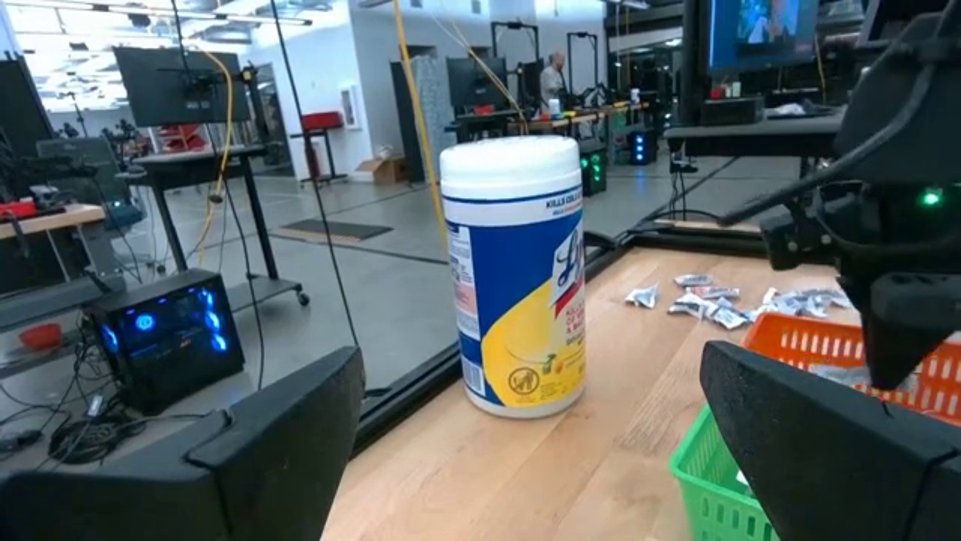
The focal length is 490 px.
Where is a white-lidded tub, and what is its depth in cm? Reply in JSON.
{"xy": [518, 271], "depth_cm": 32.8}
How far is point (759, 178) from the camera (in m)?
3.93
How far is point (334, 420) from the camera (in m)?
0.09
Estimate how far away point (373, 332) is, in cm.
215.0
